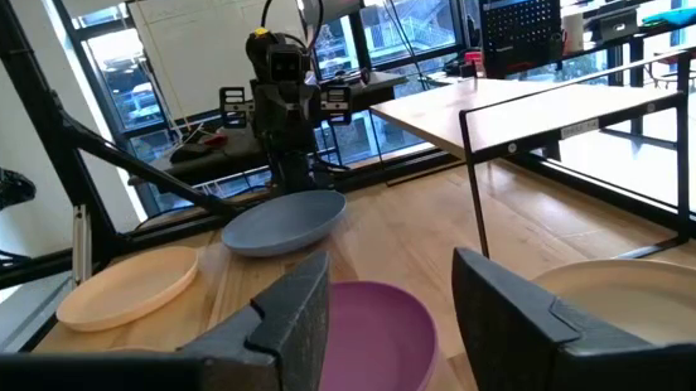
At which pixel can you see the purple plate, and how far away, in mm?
(378, 334), 366 mm

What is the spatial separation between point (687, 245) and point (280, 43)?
1.813 ft

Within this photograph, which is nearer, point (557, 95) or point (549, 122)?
point (549, 122)

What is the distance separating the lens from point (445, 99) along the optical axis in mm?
599

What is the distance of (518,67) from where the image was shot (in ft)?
7.676

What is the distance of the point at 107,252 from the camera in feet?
2.397

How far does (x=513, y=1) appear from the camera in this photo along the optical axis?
2.211 m

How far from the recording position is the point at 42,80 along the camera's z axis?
2.081 ft

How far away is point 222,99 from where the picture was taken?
1.848ft

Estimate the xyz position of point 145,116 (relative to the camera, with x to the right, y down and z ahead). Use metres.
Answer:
(-1.652, -0.643, 3.335)

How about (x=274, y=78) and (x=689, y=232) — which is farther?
(x=274, y=78)

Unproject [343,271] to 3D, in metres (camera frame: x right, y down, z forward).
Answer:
(-0.005, 0.093, 0.497)

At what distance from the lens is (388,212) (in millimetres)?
636

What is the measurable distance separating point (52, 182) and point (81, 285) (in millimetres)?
2628

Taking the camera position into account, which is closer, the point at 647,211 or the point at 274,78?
the point at 647,211

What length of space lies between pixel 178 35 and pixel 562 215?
125.86 inches

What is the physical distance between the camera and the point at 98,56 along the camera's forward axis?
3.177 m

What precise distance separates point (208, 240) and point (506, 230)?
1.584 ft
